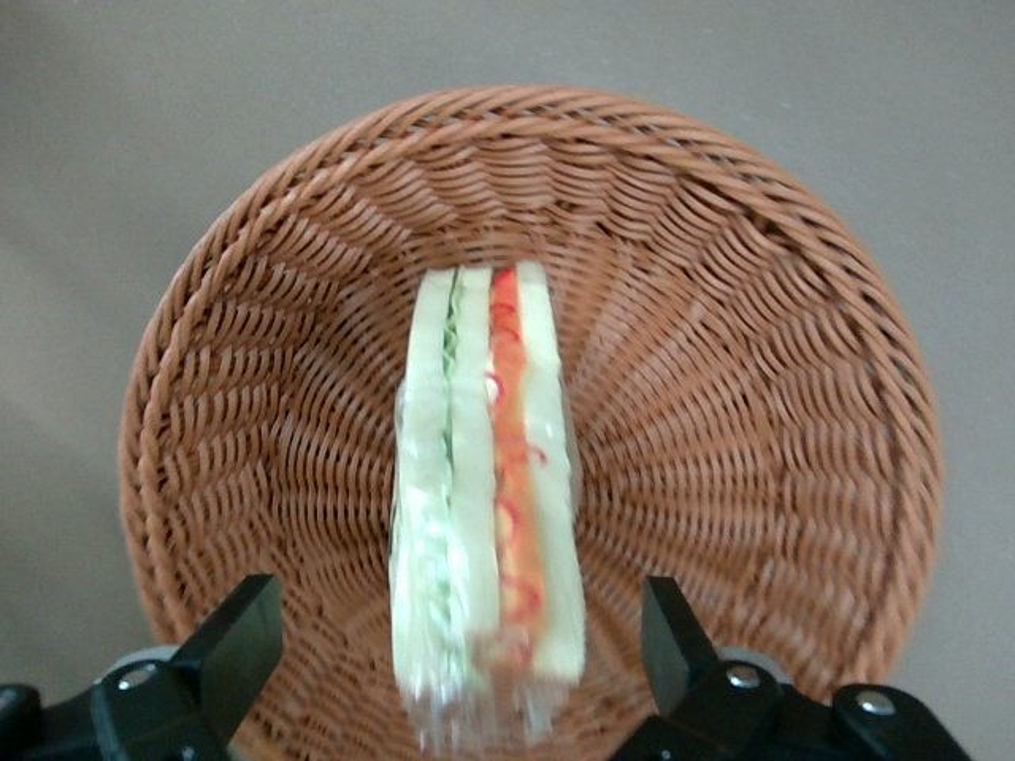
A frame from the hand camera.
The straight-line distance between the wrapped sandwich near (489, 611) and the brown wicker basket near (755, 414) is 15cm.
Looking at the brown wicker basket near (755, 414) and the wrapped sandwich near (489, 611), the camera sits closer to the wrapped sandwich.
